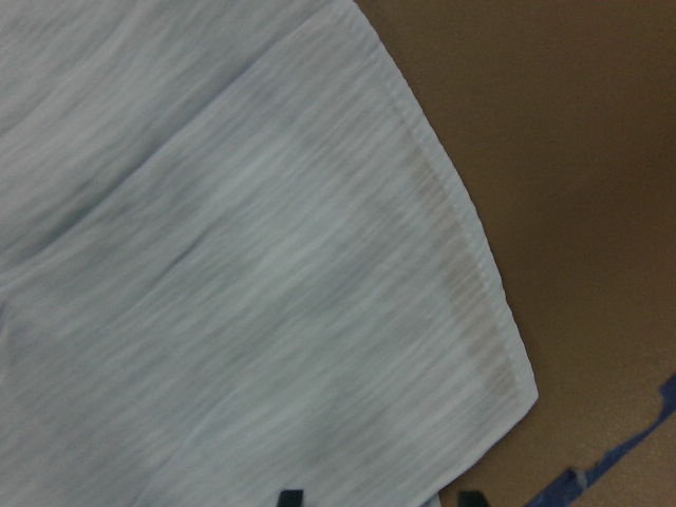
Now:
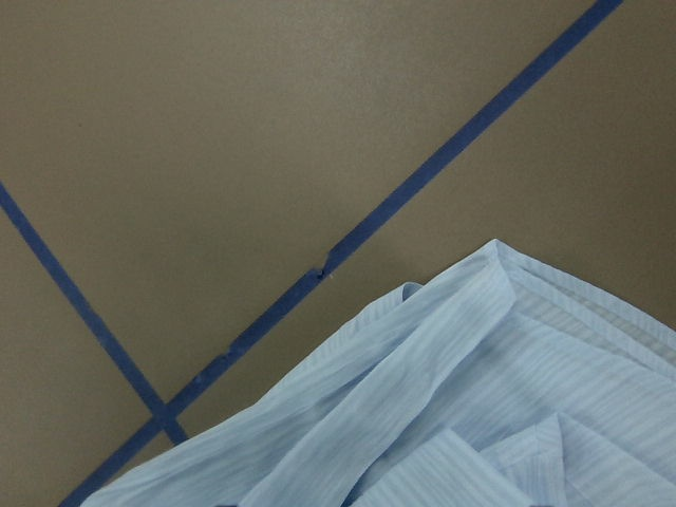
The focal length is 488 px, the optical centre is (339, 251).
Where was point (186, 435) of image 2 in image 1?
out of view
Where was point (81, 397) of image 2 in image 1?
out of view
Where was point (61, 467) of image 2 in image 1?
out of view
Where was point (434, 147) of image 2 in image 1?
out of view
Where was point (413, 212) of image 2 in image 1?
out of view
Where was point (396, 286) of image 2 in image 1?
out of view
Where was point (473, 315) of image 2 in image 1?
out of view
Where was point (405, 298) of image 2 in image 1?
out of view
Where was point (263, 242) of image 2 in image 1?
out of view
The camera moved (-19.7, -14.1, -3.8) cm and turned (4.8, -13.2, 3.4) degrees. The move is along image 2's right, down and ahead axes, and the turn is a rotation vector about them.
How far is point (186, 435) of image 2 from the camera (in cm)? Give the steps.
Same point in image 1: out of view, so can't triangulate
Estimated depth: about 27.8 cm
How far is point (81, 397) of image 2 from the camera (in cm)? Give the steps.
Same point in image 1: out of view, so can't triangulate
Estimated depth: about 29.5 cm
